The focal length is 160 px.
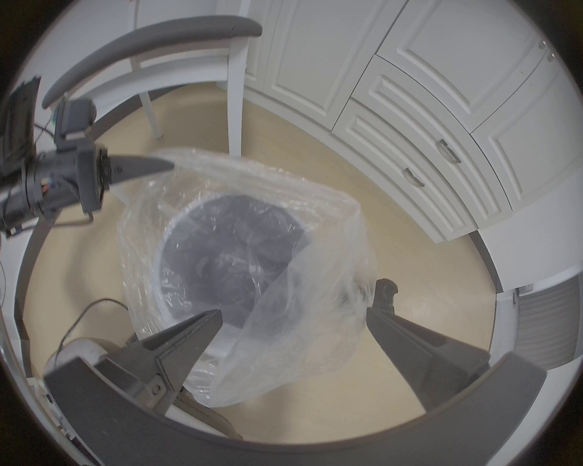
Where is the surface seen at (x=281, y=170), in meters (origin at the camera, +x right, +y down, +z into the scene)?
(-0.038, -0.236, 0.563)

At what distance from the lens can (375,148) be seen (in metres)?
0.55

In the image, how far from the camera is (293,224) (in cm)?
23.3

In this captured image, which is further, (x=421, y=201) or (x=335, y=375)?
(x=421, y=201)

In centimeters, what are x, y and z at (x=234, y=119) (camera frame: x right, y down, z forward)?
(-9.9, -20.0, 23.1)

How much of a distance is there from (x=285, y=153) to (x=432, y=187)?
2.059 feet

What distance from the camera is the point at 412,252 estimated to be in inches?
23.83

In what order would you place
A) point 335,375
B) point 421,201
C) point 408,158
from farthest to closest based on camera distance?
point 421,201 → point 408,158 → point 335,375

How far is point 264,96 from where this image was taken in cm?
63.2

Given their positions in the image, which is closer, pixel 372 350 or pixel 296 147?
pixel 372 350

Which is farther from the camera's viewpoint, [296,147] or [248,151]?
[296,147]

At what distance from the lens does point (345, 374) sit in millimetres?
373

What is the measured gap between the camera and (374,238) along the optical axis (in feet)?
1.86

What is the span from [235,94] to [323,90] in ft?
1.61

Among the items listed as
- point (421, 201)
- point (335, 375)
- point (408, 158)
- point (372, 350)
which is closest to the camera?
point (335, 375)

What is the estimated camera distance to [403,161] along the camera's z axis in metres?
0.52

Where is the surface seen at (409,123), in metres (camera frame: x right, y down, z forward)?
(0.405, -0.376, 0.393)

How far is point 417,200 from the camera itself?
591 millimetres

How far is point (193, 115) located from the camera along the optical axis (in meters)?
0.57

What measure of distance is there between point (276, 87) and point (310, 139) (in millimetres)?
293

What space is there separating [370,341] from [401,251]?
1.260ft

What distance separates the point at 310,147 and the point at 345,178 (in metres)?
0.21

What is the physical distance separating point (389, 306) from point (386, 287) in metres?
0.05
